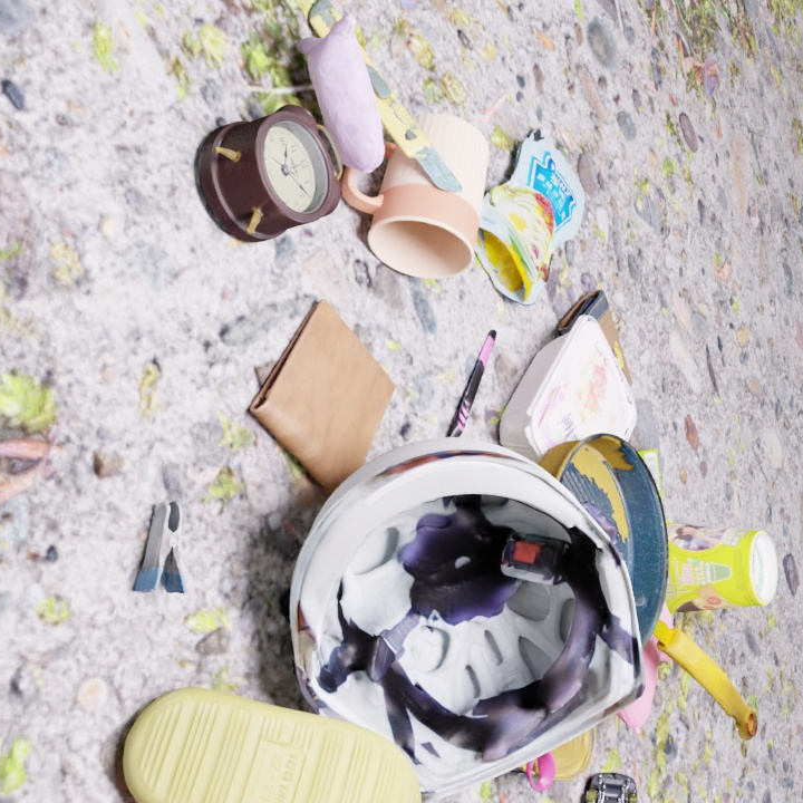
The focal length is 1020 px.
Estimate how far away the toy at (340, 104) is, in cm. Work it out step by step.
Edges: (327, 32), (374, 170)
Real size ~ 10.7 cm
Size in the image = sqrt((374 - 327)**2 + (170 - 32)**2) = 146 px
Distance from the camera = focal length * real size / size in the image = 1020 * 10.7 / 146 = 74.8 cm
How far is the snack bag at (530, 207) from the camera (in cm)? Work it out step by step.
Edges: (566, 159), (491, 282)
Real size ~ 13.9 cm
Size in the image = sqrt((566 - 491)**2 + (282 - 159)**2) = 144 px
Distance from the camera = focal length * real size / size in the image = 1020 * 13.9 / 144 = 98.5 cm
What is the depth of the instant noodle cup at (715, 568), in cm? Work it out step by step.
Edges: (669, 568), (779, 568)
Real size ~ 12.2 cm
Size in the image = 779 - 669 = 110 px
Distance from the camera = focal length * real size / size in the image = 1020 * 12.2 / 110 = 113.1 cm
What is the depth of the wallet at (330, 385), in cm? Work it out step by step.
Edges: (273, 365), (365, 462)
Real size ~ 9.8 cm
Size in the image = sqrt((365 - 273)**2 + (462 - 365)**2) = 134 px
Distance from the camera = focal length * real size / size in the image = 1020 * 9.8 / 134 = 74.6 cm
